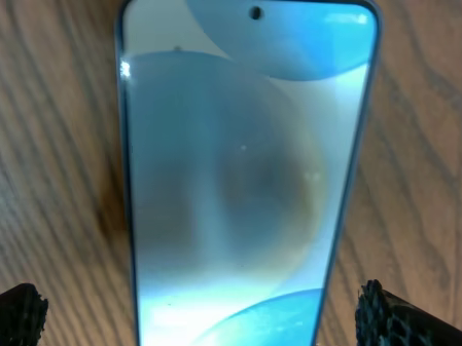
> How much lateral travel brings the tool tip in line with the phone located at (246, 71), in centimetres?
1.3 centimetres right.
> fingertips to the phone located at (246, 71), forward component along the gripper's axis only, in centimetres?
2.8 centimetres.
